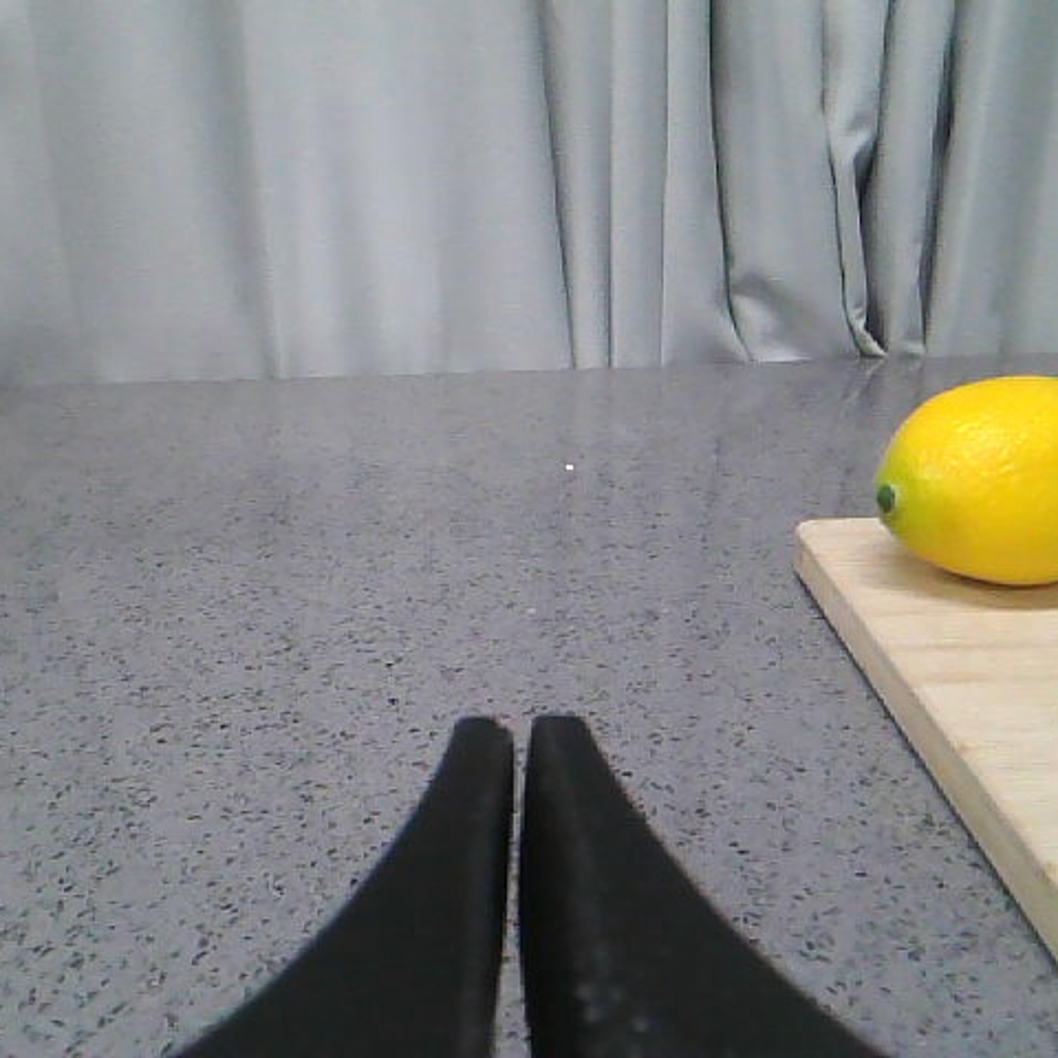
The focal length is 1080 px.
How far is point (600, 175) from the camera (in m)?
0.684
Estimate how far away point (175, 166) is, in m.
0.657
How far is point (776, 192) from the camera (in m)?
0.679
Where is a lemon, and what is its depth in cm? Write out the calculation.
Position in the image: (1017, 479)
Edges: (1016, 378), (1016, 583)
Apparent size = 583 - 378 = 205 px
Physical size ≈ 6.4 cm
Depth = focal length * physical size / apparent size = 1080 * 6.4 / 205 = 33.7 cm
